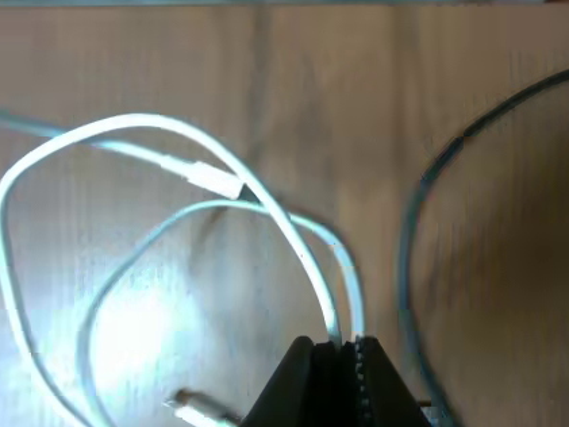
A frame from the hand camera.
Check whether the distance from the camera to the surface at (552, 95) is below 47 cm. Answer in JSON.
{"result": true}

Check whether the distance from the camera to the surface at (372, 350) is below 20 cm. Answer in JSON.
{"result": true}

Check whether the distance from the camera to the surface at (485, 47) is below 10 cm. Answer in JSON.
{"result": false}

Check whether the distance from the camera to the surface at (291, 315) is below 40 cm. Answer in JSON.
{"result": true}

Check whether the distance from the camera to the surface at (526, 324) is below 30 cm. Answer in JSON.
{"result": true}

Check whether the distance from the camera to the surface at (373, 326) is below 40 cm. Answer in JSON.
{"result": true}

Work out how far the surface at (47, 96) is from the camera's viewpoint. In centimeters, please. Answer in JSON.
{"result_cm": 23.1}

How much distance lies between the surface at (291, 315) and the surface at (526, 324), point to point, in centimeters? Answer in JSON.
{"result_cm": 11.2}

